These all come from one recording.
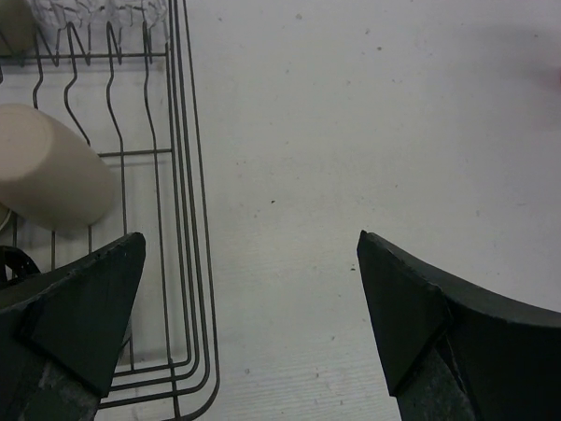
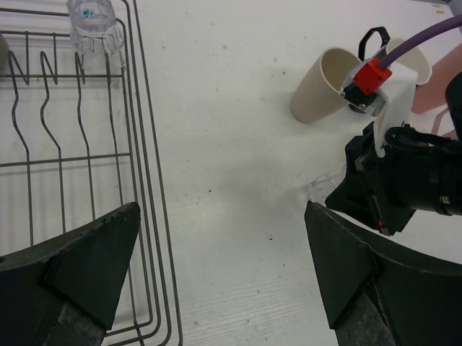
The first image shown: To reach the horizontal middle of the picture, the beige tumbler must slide right.
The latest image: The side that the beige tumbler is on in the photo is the right.
